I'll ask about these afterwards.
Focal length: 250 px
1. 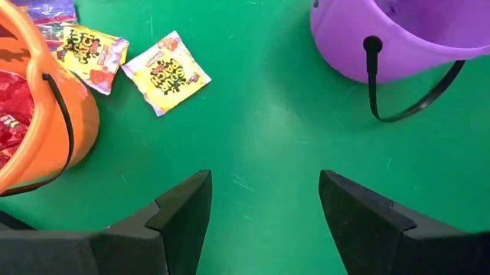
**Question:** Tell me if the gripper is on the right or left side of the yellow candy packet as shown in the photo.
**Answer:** right

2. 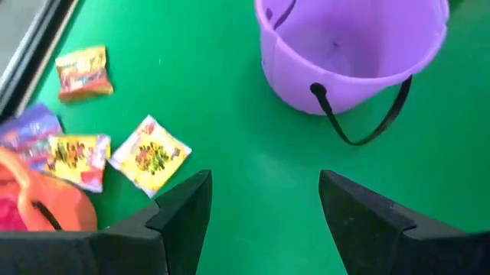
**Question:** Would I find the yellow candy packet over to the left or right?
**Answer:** left

